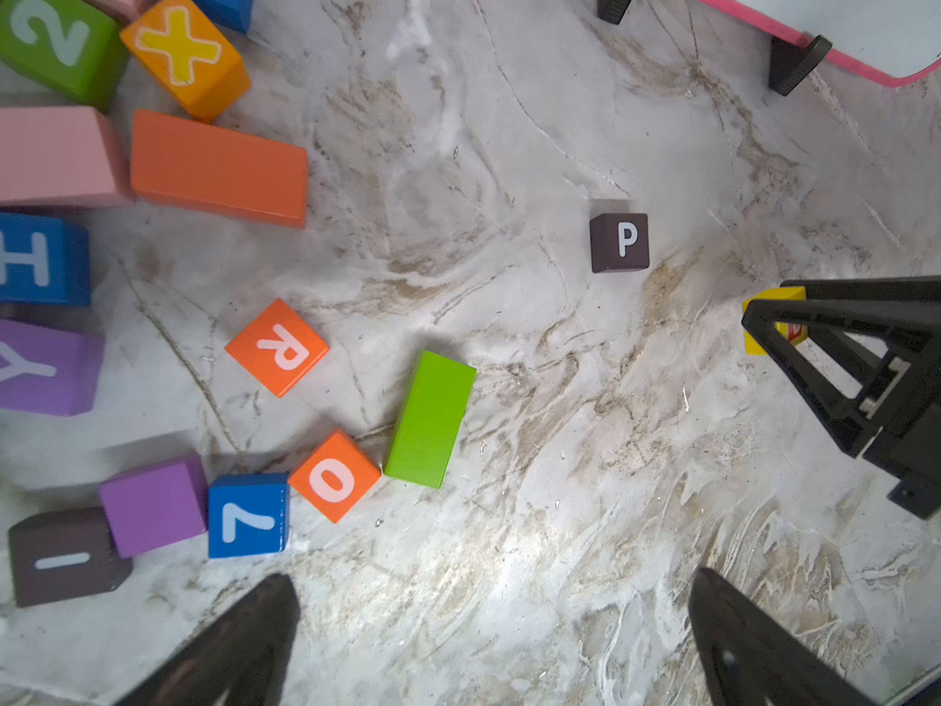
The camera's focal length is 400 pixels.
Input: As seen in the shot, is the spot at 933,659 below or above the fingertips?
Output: Below.
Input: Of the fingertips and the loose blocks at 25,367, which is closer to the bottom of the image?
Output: The fingertips.
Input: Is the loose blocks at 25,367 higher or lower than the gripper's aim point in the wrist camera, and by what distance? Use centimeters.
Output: Up by 2.3 cm.
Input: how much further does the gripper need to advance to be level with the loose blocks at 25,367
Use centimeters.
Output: 6.5 cm.
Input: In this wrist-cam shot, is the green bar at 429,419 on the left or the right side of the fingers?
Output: Left.
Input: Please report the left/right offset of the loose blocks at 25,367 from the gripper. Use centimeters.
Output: Left by 16.9 cm.
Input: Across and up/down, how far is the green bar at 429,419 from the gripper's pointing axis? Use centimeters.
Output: Left by 3.1 cm and down by 2.2 cm.
